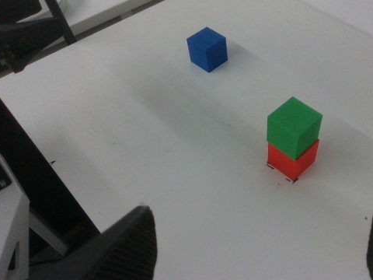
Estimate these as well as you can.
Ignoring left-right and up-down, how far ahead of the fingers along the gripper's pointing direction is the green cube at column 294, row 123?
A) 0.67 metres
B) 0.31 metres
C) 0.07 metres
D) 0.15 metres
B
Measure the sideways offset of the green cube at column 294, row 123 from the jaws.
A) 0.06 metres to the left
B) 0.06 metres to the right
B
